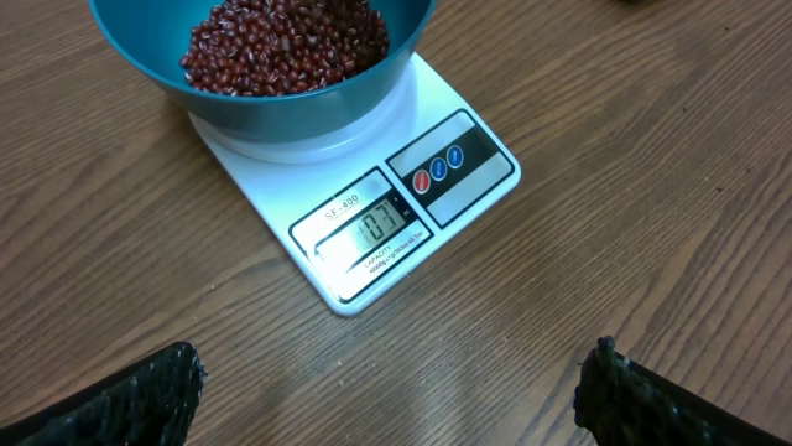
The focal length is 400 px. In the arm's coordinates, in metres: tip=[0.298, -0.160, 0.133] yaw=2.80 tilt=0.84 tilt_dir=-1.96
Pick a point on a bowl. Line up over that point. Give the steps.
Bowl: pixel (144, 25)
Spot straight below the gripper: (380, 378)
Offset right in the image ~ -0.130 m
Offset up in the image ~ 0.169 m
Image right, in the arm's axes = (cos(yaw), sin(yaw)) = (cos(2.80), sin(2.80)) = (-0.942, 0.335)
Image up, in the arm's axes = (-sin(yaw), cos(yaw)) = (-0.335, -0.942)
Move = offset right * image right + offset up * image up = -0.130 * (-0.942, 0.335) + 0.169 * (-0.335, -0.942) = (0.066, -0.203) m
Goal = tip + move = (0.298, -0.160) + (0.066, -0.203) = (0.364, -0.363) m
Distance to move = sqrt(0.066**2 + (-0.203)**2) = 0.213 m
Lined up already (within 0.02 m)? 0.213 >= 0.02, so no
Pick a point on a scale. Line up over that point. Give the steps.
Scale: pixel (366, 192)
Spot straight below the gripper: (380, 378)
Offset right in the image ~ -0.012 m
Offset up in the image ~ 0.104 m
Image right, in the arm's axes = (cos(yaw), sin(yaw)) = (cos(2.80), sin(2.80)) = (-0.942, 0.335)
Image up, in the arm's axes = (-sin(yaw), cos(yaw)) = (-0.335, -0.942)
Move = offset right * image right + offset up * image up = -0.012 * (-0.942, 0.335) + 0.104 * (-0.335, -0.942) = (-0.024, -0.102) m
Goal = tip + move = (0.298, -0.160) + (-0.024, -0.102) = (0.274, -0.262) m
Distance to move = sqrt((-0.024)**2 + (-0.102)**2) = 0.105 m
Lined up already (within 0.02 m)? 0.105 >= 0.02, so no
